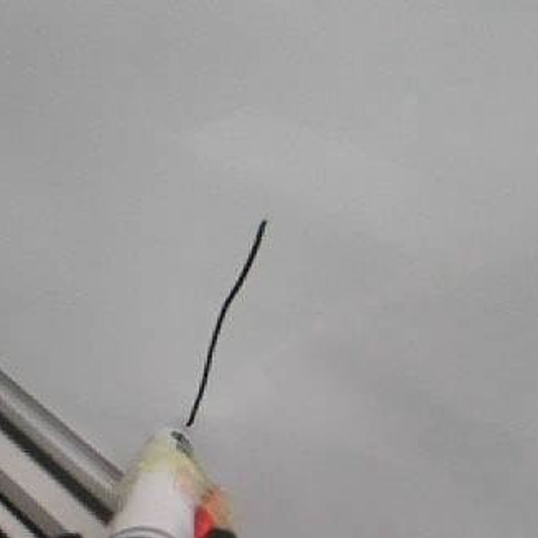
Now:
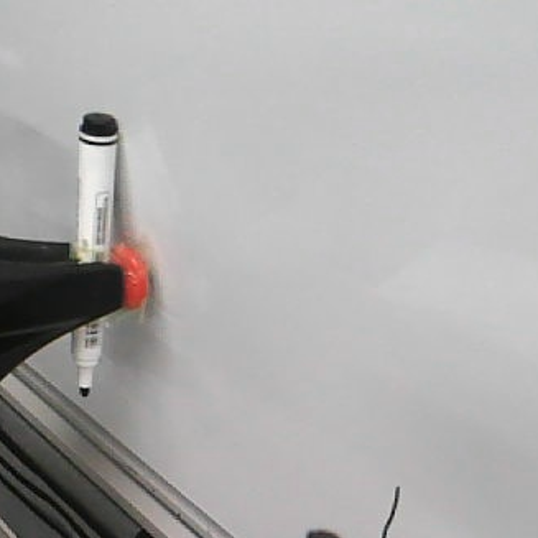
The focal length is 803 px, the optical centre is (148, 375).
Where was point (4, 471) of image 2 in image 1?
out of view
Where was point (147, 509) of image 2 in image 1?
out of view
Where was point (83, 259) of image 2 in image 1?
out of view
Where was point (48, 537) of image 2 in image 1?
out of view
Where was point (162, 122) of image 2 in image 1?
out of view
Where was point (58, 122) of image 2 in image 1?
out of view
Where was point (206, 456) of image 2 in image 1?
out of view
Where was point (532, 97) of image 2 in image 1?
out of view
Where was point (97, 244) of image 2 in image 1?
out of view
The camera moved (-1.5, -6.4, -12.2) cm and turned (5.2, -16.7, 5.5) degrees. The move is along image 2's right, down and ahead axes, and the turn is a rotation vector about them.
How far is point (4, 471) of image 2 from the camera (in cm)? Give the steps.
Same point in image 1: out of view, so can't triangulate
Depth ≈ 78.0 cm
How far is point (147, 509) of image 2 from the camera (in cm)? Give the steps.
Same point in image 1: out of view, so can't triangulate
Depth ≈ 52.7 cm
